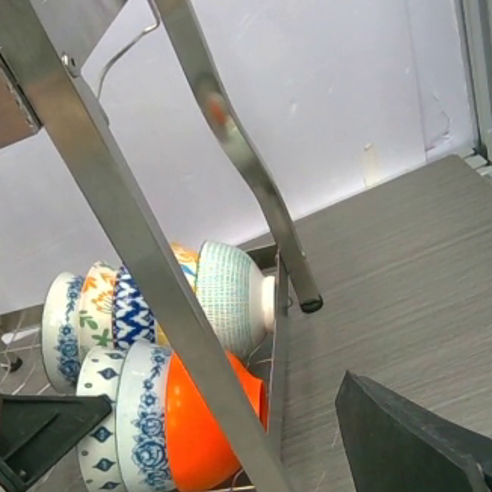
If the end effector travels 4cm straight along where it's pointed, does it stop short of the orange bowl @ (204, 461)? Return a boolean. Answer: True
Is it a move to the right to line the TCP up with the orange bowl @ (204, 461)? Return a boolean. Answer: True
